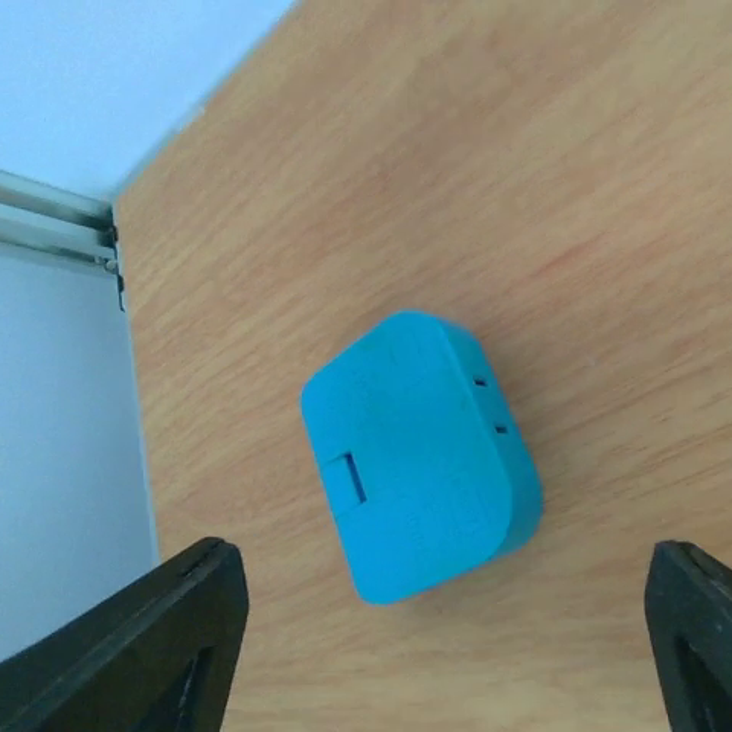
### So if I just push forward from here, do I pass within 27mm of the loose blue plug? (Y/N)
Y

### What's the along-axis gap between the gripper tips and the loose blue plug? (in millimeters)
~46mm

